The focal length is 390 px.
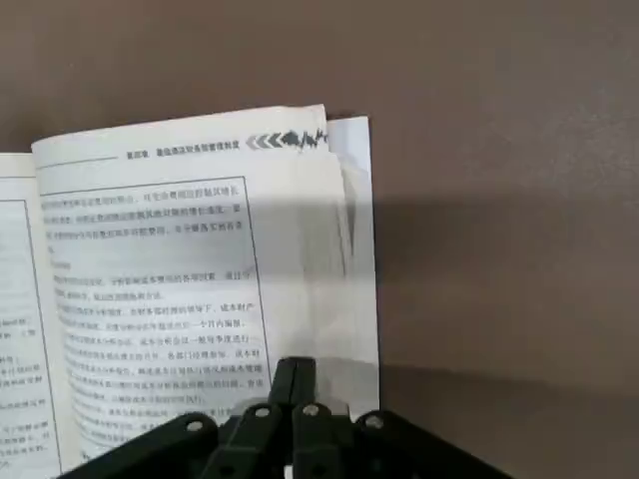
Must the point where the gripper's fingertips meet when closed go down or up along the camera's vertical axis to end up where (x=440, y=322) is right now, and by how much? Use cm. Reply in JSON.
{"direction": "up", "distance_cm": 2.4}

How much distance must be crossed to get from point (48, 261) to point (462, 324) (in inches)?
7.96

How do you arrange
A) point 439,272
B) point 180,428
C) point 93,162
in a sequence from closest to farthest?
point 180,428
point 439,272
point 93,162

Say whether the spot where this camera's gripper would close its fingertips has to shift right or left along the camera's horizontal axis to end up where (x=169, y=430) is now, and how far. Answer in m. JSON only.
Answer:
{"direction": "left", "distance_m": 0.031}

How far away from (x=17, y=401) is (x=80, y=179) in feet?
0.45

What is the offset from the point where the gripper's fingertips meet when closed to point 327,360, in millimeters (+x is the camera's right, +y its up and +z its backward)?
(11, 6, -2)

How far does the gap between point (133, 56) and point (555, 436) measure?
0.778ft

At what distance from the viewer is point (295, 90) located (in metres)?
0.15

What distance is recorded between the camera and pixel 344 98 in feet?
0.48

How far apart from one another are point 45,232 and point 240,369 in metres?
0.12

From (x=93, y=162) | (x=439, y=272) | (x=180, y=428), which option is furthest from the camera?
(x=93, y=162)

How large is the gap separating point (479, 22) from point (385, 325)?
0.365 ft

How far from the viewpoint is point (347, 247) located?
0.15m

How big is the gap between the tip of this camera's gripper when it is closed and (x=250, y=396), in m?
0.03

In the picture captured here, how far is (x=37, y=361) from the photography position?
0.676 ft

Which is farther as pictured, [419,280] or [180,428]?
[419,280]

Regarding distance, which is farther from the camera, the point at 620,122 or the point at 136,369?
the point at 136,369

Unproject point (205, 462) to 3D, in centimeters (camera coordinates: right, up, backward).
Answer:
(-2.4, -4.7, -8.0)

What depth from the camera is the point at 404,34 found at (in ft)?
0.44

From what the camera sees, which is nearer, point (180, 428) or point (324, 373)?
point (180, 428)

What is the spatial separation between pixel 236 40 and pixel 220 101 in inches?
1.00

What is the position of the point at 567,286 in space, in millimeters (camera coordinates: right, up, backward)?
(81, -15, -126)

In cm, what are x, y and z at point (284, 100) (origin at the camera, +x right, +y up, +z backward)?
(-1.5, 5.7, -15.5)

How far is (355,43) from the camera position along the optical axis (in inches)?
5.58

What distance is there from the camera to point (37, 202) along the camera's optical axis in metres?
0.20

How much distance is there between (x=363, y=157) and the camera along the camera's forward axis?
14.3 centimetres

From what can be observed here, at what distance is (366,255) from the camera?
14.8cm
